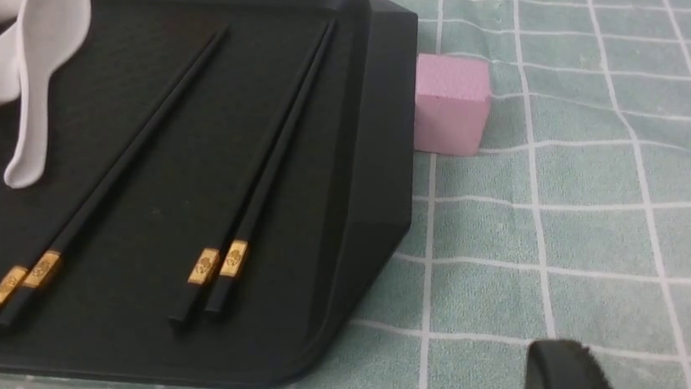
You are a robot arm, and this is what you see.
Q1. For my depth test, please say which of the spot at pixel column 254, row 270 and the spot at pixel column 191, row 30 is the farther object. Reply in plain English.
A1. It would be the spot at pixel column 191, row 30.

Q2. Compute the norm of the vector from the spot at pixel column 678, row 113 to the spot at pixel column 89, row 266. Answer in centimetres. Reply in plain English.
A2. ~32 cm

Q3. How much distance separates the camera from the spot at pixel column 17, row 137? Answer in centimetres. Reply in plain English.
A3. Close to 39 cm.

Q4. Could you estimate how far the spot at pixel column 678, row 229 is from the camera? Answer in centimetres. Reply in plain English.
A4. The camera is 34 cm from the spot at pixel column 678, row 229.

Q5. Find the distance between the spot at pixel column 678, row 229 and the spot at pixel column 99, row 132. Answer in centimetres. Reply in plain English.
A5. I get 28 cm.

